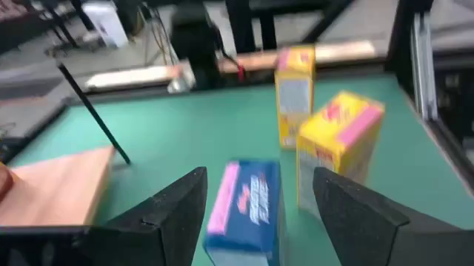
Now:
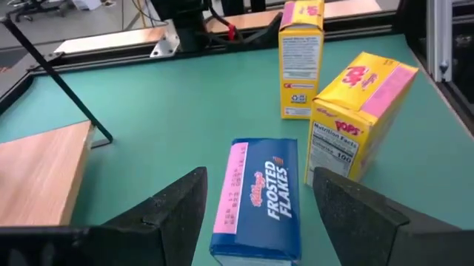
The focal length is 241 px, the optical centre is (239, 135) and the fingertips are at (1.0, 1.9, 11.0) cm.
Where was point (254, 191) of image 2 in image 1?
[241, 202]
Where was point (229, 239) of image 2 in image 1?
[219, 236]
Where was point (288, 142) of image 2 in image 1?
[273, 165]
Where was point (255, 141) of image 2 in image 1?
[246, 163]
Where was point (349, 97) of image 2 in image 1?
[326, 129]
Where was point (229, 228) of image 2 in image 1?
[219, 228]
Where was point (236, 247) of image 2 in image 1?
[224, 242]
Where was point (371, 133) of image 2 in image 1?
[343, 158]
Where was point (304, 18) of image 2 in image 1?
[297, 65]
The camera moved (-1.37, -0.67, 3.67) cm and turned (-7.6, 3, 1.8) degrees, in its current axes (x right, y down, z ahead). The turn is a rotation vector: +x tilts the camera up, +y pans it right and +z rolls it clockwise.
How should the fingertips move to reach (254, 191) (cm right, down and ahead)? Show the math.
Match in image 1: (241, 202)
Lens distortion: small
Without the rotation = (241, 202) rotated by (7.6, -3, -1.8) degrees = (230, 169)
Shift in x = 230 - 254 = -24 px
Pixels from centre = 230 - 239 = -9 px
Depth = (focal length * move right - pixels from centre * move ahead) / shift = (241 * (-1.37) - (-9) * 3.67) / (-24) = (-330.17 - (-33.03)) / (-24) = -297.14 / (-24) = 12.4 cm
Right of the camera = (x - centre x) * depth / focal length = (254 - 239) * 12.4 / 241 = 0.8 cm
Down from the camera = (y - centre y) * depth / focal length = (191 - 135) * 12.4 / 241 = 2.9 cm
Offset = (right, down, depth) - fingertips = (0.8, 2.9, 12.4) - (1.0, 1.9, 11.0) = (-0.2, 1.0, 1.4) cm
Would closing now pinch that exact spot? maybe
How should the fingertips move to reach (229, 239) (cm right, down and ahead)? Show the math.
Match in image 1: (219, 236)
Lens distortion: small
Without the rotation = (219, 236) rotated by (7.6, -3, -1.8) degrees = (210, 201)
Shift in y = 201 - 239 = -38 px
Pixels from centre = 201 - 135 = 66 px
Depth = (focal length * move down - pixels from centre * move ahead) / shift = (241 * (-0.67) - 66 * 3.67) / (-38) = (-161.47 - 242.22) / (-38) = -403.69 / (-38) = 10.6 cm
Right of the camera = (x - centre x) * depth / focal length = (229 - 239) * 10.6 / 241 = -0.4 cm
Down from the camera = (y - centre y) * depth / focal length = (239 - 135) * 10.6 / 241 = 4.6 cm
Offset = (right, down, depth) - fingertips = (-0.4, 4.6, 10.6) - (1.0, 1.9, 11.0) = (-1.4, 2.7, -0.4) cm
Would closing now pinch that exact spot? no
